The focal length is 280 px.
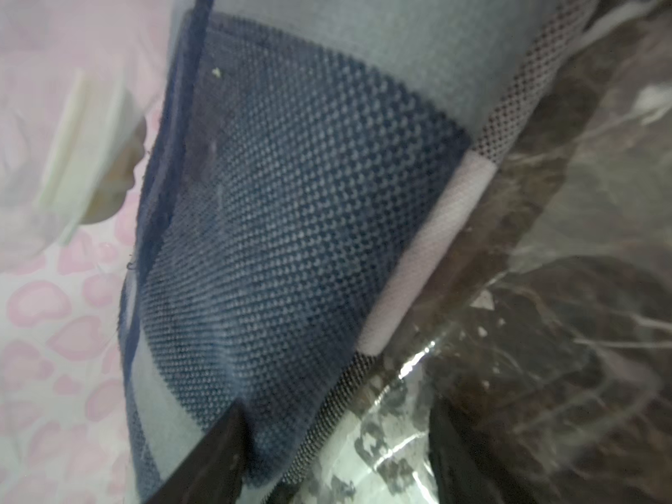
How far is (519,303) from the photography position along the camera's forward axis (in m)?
0.087

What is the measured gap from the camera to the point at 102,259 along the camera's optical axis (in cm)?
49.6

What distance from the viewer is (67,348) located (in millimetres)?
478

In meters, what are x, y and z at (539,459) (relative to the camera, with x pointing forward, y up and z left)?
(0.078, -0.054, -0.057)

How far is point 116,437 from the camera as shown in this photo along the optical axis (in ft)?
1.740

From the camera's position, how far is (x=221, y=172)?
0.083m

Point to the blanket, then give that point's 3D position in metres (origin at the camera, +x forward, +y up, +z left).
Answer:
(296, 239), at (0.066, 0.003, 0.009)

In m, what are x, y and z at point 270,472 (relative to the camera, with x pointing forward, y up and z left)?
(0.090, -0.066, 0.021)

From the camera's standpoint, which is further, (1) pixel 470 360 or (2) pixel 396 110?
(1) pixel 470 360

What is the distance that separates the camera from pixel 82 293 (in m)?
0.483

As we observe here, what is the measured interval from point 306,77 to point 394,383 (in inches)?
4.23

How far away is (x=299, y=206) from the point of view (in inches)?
2.54

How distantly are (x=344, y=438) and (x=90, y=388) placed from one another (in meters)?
0.590

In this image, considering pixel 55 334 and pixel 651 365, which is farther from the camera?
pixel 55 334

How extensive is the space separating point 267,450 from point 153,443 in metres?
0.059

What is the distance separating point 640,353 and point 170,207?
0.152 metres

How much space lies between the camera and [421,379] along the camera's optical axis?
108 mm
